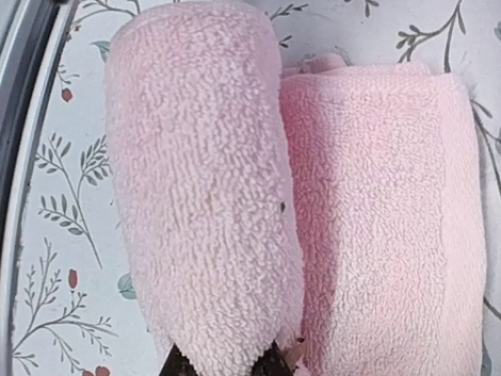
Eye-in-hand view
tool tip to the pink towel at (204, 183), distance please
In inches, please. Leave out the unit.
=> 2.0
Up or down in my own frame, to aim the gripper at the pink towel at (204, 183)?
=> up
